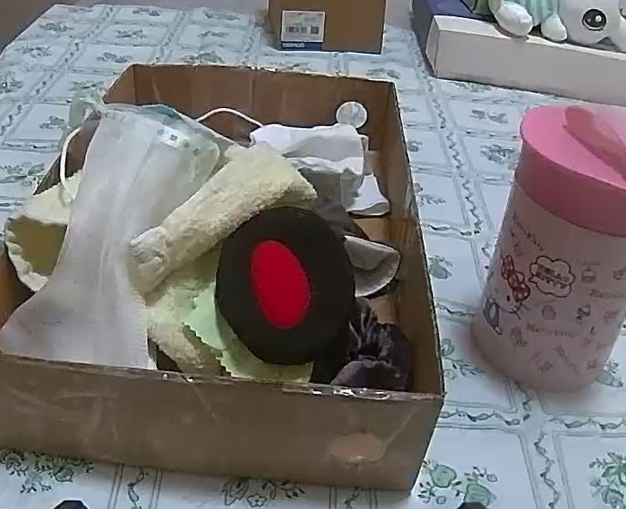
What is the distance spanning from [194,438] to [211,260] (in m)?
0.098

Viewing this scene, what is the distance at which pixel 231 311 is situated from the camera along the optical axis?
326mm

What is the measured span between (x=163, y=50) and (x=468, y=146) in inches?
14.50

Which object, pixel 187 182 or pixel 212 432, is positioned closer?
pixel 212 432

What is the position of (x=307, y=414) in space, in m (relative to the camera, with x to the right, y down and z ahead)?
(-0.002, 0.065, 0.271)

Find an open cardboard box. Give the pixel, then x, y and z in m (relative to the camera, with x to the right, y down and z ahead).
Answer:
(201, 423), at (-0.047, 0.071, 0.277)

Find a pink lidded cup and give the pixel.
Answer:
[578,246]

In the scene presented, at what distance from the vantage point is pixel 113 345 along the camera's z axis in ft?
1.028

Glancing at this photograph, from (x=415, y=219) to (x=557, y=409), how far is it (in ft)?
0.437

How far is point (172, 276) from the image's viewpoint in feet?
1.106

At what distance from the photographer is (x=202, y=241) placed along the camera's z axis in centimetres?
33.5

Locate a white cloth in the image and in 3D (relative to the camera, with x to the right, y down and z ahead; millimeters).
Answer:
[102, 228], at (-99, -14, 310)

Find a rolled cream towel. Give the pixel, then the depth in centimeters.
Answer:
[220,205], 34.0 centimeters

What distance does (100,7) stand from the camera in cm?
86.0

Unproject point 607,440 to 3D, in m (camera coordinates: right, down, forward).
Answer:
(0.163, 0.097, 0.337)

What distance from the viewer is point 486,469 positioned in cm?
31.5

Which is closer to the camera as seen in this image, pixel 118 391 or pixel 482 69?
pixel 118 391

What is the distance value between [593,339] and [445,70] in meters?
0.463

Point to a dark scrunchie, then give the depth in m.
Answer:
(374, 350), 0.330 m

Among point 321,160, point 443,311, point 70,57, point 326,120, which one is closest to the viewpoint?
point 443,311

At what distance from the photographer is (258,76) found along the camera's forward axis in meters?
0.533

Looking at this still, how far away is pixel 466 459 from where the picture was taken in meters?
0.320
